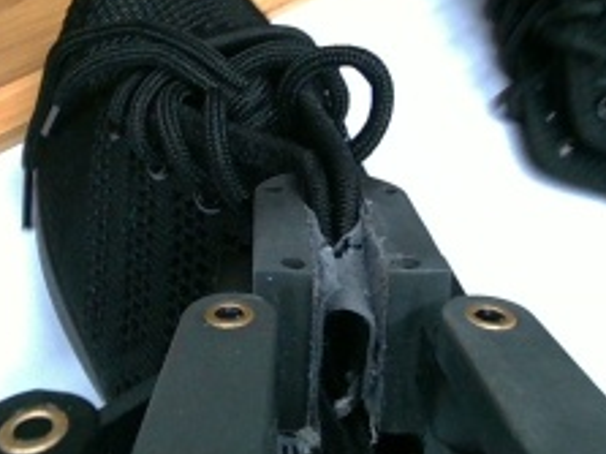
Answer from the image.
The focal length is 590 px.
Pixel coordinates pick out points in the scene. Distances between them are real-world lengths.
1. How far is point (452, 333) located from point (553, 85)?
Taking depth into account, point (452, 333) and point (553, 85) are 18.7 cm apart.
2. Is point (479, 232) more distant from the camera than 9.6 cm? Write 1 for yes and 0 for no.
1
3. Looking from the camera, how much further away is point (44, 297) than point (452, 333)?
Point (44, 297) sits deeper in the scene than point (452, 333), by 11.7 cm.
